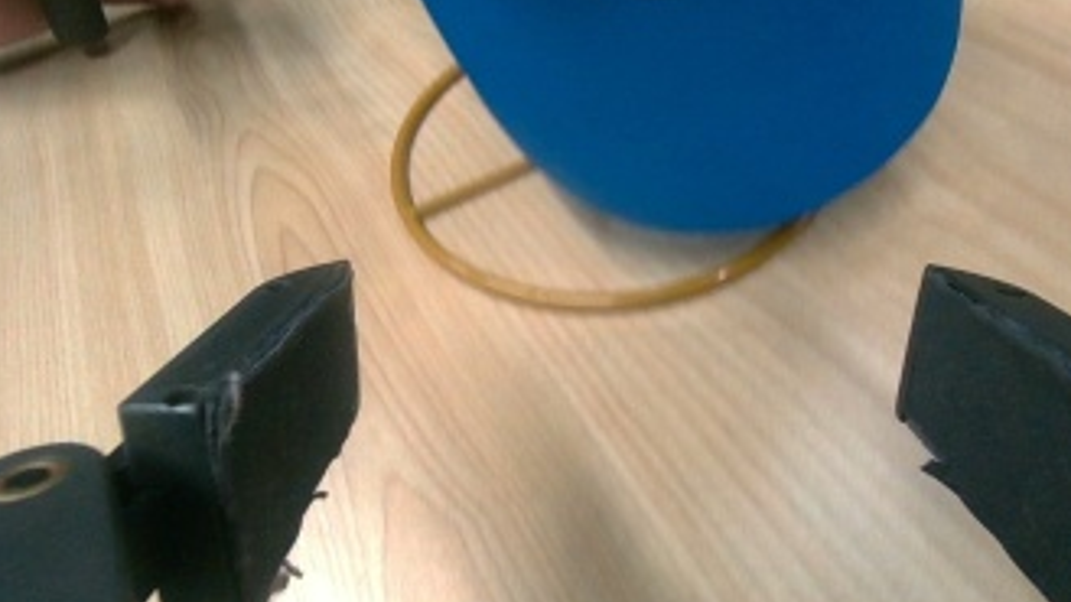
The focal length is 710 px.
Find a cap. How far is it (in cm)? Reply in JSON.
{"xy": [701, 27], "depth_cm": 16.7}
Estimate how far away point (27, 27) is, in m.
0.33
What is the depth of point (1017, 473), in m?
0.07
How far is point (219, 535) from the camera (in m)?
0.07
